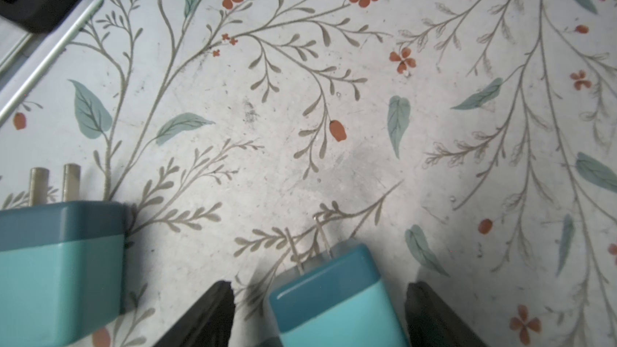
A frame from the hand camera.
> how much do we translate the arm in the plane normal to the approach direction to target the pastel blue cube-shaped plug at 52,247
left by 94 mm, up by 24 mm
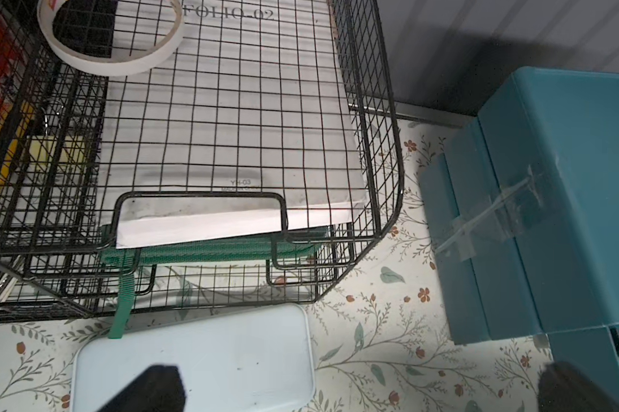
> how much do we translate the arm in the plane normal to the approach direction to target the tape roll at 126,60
left by 144 mm, up by 35 mm
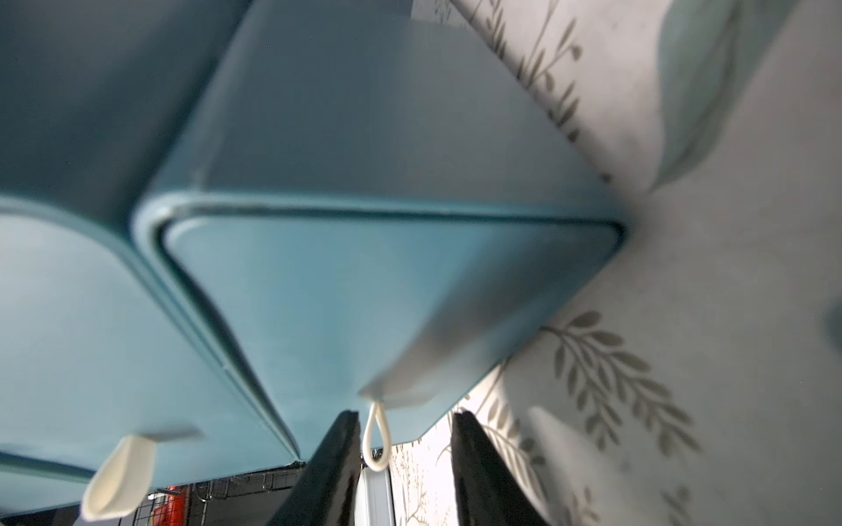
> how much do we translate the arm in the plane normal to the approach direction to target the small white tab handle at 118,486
left by 82 mm, down by 2 mm
